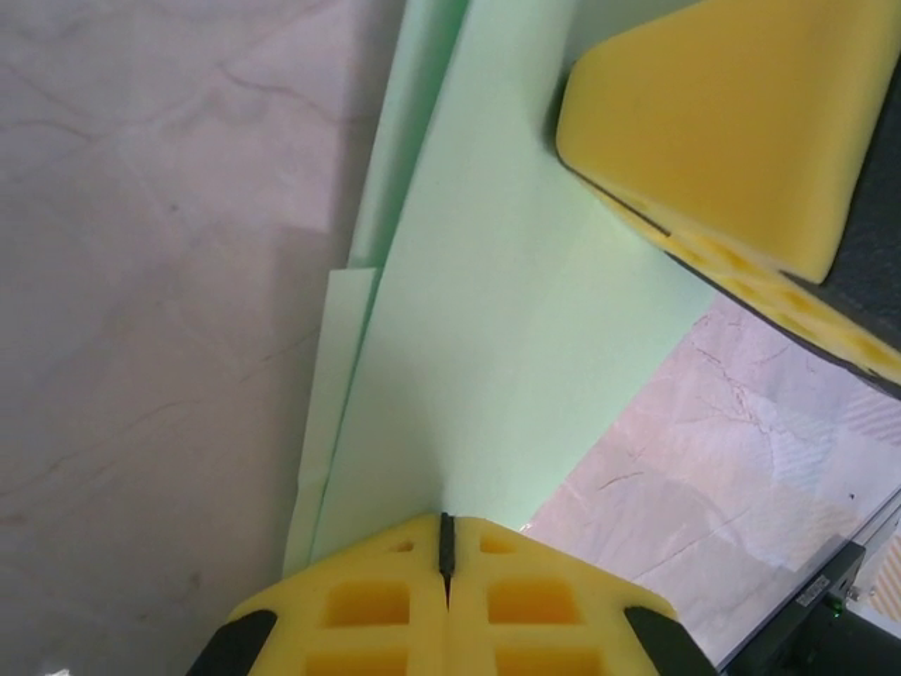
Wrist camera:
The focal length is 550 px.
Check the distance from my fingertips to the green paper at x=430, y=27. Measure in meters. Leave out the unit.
0.077
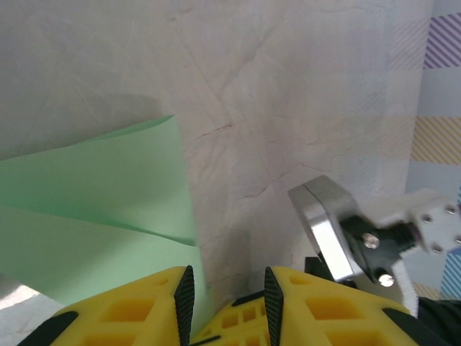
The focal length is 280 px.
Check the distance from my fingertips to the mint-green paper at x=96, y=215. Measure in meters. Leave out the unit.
0.056
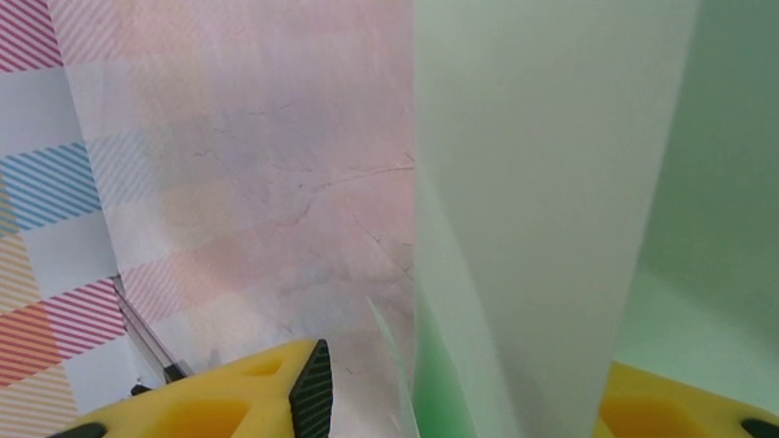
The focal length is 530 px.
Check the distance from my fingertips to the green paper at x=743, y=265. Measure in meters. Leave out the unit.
0.061
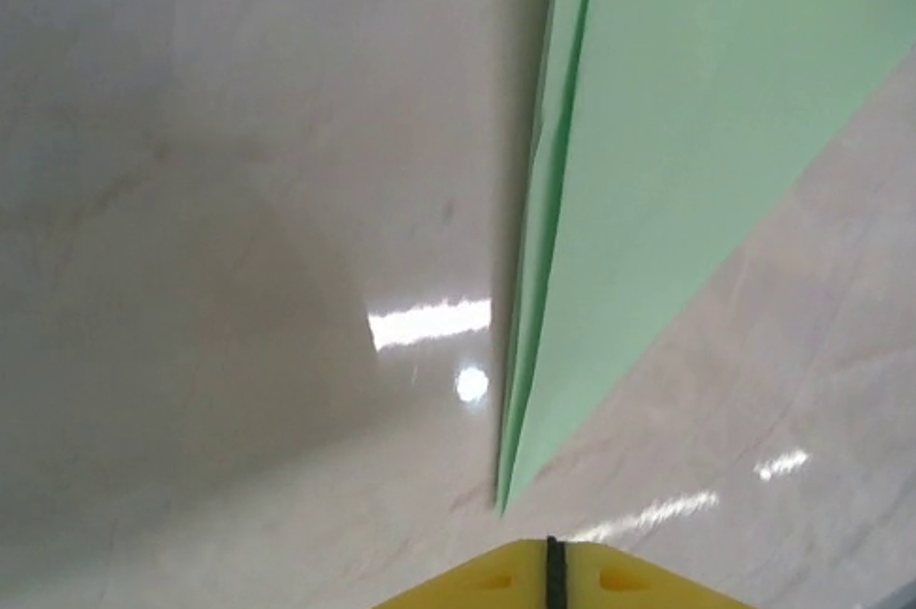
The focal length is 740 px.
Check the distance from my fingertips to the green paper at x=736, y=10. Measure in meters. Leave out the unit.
0.095
